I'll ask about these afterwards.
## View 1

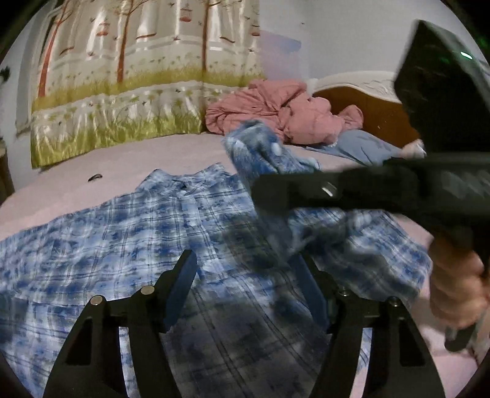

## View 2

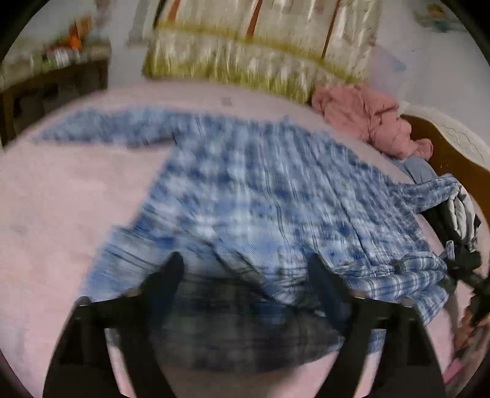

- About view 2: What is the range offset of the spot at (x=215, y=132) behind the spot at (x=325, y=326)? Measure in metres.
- 0.25 metres behind.
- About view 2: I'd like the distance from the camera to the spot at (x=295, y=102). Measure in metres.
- Somewhere near 1.07 metres.
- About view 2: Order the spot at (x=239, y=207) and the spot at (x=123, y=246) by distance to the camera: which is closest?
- That's the spot at (x=123, y=246).
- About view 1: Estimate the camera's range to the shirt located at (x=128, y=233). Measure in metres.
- About 0.25 metres from the camera.
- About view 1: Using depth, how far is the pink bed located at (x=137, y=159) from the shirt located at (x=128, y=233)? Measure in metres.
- About 0.45 metres, straight-line.
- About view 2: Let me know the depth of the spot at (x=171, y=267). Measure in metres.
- Looks like 0.09 metres.
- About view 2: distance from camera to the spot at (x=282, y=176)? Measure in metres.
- Roughly 0.30 metres.
